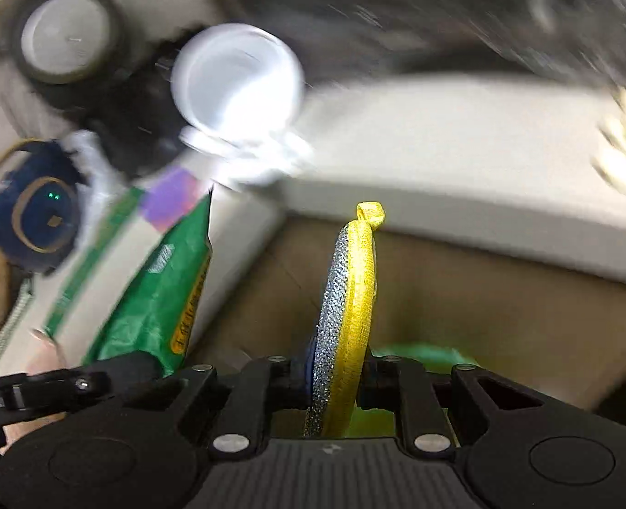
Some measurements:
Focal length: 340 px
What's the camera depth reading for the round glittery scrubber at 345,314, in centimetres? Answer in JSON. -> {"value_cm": 8.9}
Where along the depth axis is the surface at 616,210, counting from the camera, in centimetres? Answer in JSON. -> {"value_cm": 14.8}
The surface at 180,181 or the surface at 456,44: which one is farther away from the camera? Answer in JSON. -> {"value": "surface at 180,181"}
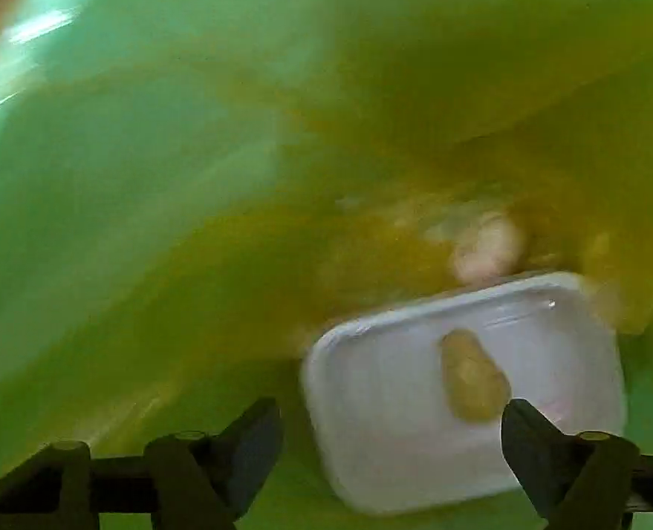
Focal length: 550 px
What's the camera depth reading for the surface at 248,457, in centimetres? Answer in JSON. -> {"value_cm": 10.0}
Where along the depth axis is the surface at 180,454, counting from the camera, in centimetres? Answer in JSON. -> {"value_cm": 8.6}
